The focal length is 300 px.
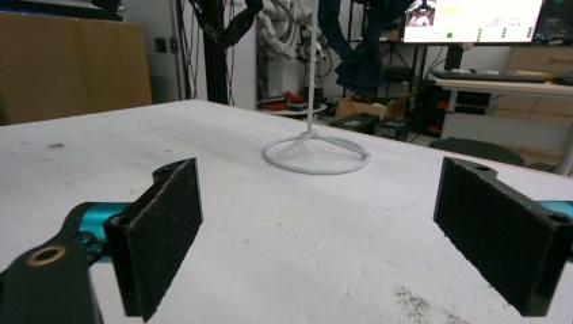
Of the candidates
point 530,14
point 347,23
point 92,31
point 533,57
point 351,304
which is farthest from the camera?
point 347,23

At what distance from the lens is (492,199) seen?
72 mm

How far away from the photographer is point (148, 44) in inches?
88.88

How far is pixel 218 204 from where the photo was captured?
26.5cm

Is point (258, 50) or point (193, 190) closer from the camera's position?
point (193, 190)

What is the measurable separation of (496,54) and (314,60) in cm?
285.0

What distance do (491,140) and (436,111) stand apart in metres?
1.044

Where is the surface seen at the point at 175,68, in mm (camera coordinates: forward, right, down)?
(2200, -832, -700)

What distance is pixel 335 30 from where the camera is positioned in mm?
270

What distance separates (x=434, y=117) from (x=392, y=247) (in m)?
2.760

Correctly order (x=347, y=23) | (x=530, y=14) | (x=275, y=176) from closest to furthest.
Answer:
(x=275, y=176) < (x=530, y=14) < (x=347, y=23)

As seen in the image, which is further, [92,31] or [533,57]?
[533,57]

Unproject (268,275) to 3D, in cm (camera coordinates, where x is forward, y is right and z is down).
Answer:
(18.5, -1.1, 7.1)

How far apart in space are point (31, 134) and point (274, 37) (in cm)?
257.2

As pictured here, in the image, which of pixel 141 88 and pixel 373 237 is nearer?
pixel 373 237

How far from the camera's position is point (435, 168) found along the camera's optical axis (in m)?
0.350

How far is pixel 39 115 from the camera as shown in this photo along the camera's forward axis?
163.1 cm

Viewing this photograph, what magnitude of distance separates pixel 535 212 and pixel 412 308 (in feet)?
0.416

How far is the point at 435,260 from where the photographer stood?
0.655 ft

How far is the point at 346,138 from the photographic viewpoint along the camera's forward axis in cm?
45.3

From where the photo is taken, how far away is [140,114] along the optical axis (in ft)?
1.913

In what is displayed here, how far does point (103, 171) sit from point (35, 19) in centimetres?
175.9

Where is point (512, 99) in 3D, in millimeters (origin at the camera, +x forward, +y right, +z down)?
(2077, 1611, -444)
